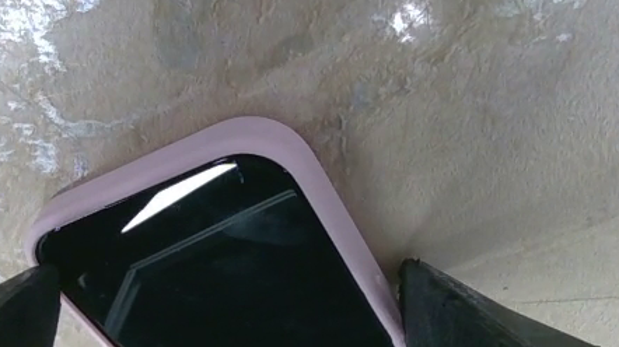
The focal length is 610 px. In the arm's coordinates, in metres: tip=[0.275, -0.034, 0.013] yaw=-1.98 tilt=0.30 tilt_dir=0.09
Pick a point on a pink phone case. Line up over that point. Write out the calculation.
Pink phone case: pixel (248, 136)
Spot straight below the gripper: (221, 304)
Gap right in the image ≈ 0.006 m
Gap up in the image ≈ 0.045 m
Image right, in the arm's axes = (cos(yaw), sin(yaw)) = (cos(-1.98), sin(-1.98)) = (-0.398, -0.917)
Image up, in the arm's axes = (-sin(yaw), cos(yaw)) = (0.917, -0.398)
Move = gap right × image right + gap up × image up = 0.006 × (-0.398, -0.917) + 0.045 × (0.917, -0.398) = (0.039, -0.023) m
Goal = tip + move = (0.275, -0.034) + (0.039, -0.023) = (0.314, -0.057) m
Length of the move = √(0.039² + (-0.023)²) = 0.045 m
Already lined up (within 0.02 m)? 0.045 ≥ 0.02, so no
